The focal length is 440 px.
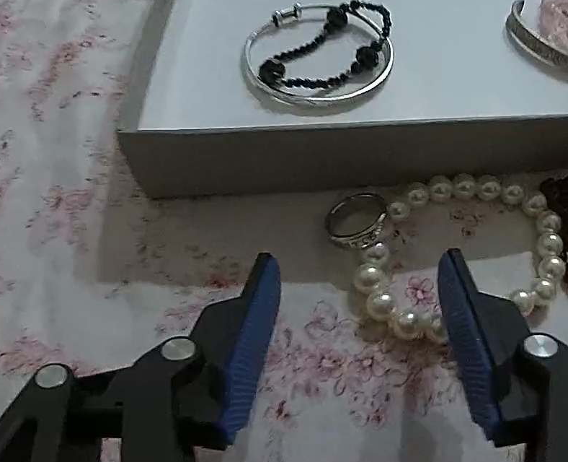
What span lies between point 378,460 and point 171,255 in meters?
0.09

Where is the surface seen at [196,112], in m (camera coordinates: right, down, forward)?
(-0.037, -0.048, 0.177)

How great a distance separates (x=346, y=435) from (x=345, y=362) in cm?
2.2

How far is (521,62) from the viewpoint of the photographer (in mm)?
188

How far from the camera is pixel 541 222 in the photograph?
0.456 feet

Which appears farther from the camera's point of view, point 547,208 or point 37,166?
point 37,166

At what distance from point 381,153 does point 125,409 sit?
4.21 inches

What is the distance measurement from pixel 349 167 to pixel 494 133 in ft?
0.16

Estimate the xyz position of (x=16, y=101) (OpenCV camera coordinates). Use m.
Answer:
(-0.139, -0.057, 0.191)

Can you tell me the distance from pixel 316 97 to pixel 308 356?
4.13 inches

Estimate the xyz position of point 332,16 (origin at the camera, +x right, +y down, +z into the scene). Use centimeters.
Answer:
(2.2, -10.4, 19.8)

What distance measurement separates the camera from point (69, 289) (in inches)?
5.52

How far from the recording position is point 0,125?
7.21 inches

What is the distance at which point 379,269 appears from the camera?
0.13 meters

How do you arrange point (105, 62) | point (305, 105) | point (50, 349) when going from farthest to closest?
point (105, 62) > point (305, 105) > point (50, 349)

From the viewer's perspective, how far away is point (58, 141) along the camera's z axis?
0.573 ft

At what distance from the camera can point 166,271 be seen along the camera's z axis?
14.4 cm

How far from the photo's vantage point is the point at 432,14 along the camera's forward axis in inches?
8.28

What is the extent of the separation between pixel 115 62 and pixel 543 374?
0.22 meters

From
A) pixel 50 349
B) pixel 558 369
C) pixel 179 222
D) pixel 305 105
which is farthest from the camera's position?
pixel 305 105

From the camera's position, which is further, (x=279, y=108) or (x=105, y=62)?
(x=105, y=62)

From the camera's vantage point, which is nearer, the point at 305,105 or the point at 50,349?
the point at 50,349

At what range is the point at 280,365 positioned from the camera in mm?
127
